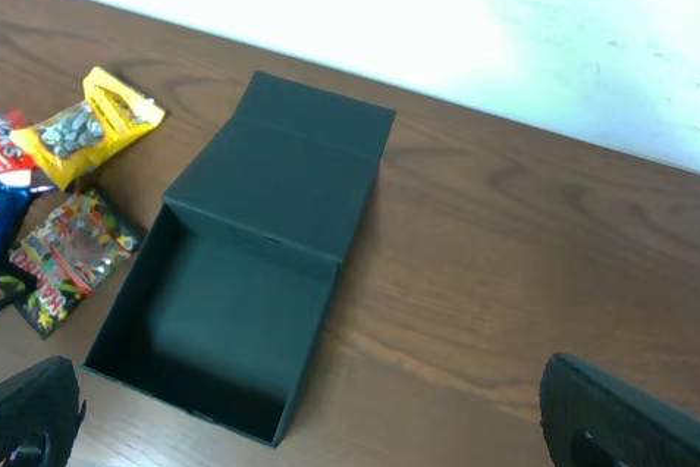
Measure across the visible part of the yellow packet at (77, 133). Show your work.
True size ~ 15.1 cm
Opposite edges: (38, 164), (134, 90)
Size in pixels = sqrt((134 - 38)**2 + (164 - 90)**2) = 121 px
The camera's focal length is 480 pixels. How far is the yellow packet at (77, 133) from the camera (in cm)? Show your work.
Distance from the camera = focal length * true size / size in pixels = 480 * 15.1 / 121 = 59.9 cm
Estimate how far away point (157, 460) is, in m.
0.484
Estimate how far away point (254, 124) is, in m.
0.620
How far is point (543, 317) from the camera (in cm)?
53.0
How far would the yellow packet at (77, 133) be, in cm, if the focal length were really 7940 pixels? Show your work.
Distance from the camera = focal length * true size / size in pixels = 7940 * 15.1 / 121 = 990.9 cm
